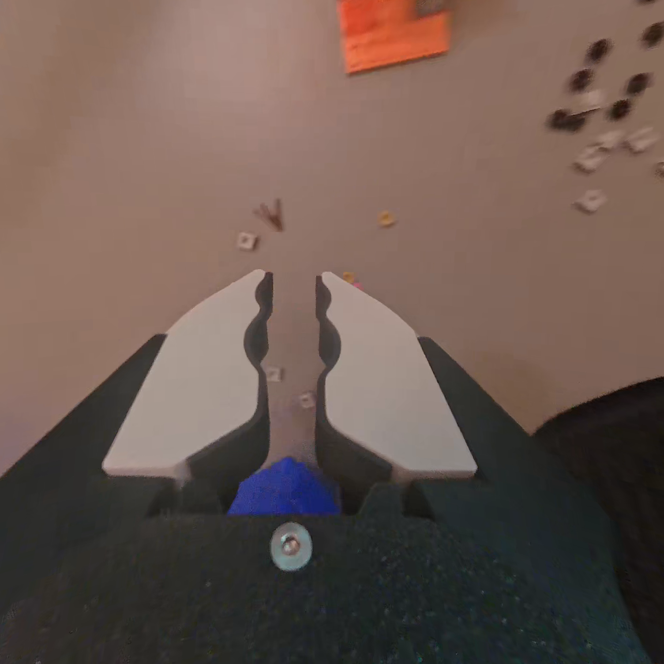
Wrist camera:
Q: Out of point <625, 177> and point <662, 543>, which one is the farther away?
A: point <662, 543>
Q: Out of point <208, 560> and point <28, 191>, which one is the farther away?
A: point <28, 191>
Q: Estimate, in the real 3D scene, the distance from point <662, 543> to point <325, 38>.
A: 32.6 centimetres
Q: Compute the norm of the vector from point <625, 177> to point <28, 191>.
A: 32.7 centimetres
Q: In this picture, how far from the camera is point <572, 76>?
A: 17.0 centimetres
